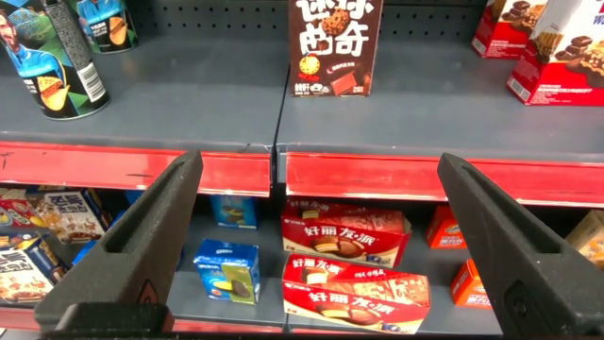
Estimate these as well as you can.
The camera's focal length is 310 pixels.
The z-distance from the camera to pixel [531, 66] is 12.5 inches.
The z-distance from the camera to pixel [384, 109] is 12.5 inches.
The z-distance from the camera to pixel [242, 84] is 14.4 inches.
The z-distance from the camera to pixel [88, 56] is 12.0 inches.
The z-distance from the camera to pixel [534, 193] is 10.7 inches.
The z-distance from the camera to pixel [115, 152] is 10.9 inches.
